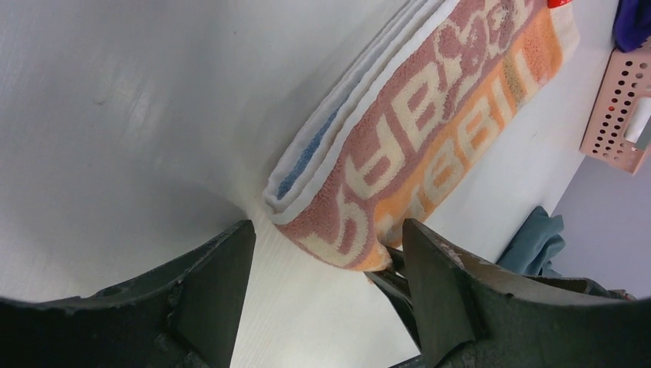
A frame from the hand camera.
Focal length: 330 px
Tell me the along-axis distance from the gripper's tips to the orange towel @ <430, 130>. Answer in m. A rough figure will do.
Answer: Roughly 0.06 m ahead of the tips.
